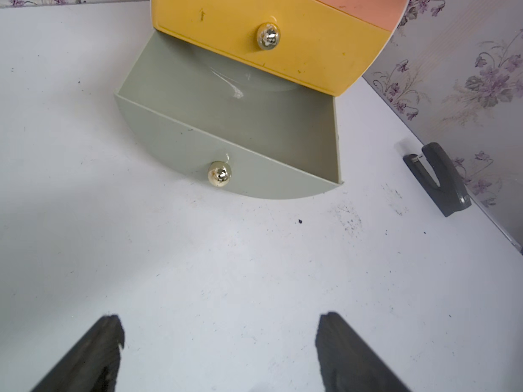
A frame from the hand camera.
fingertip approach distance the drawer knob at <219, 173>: 17 cm
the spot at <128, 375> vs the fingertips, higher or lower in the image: lower
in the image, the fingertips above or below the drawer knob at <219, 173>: below
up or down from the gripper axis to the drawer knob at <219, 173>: down
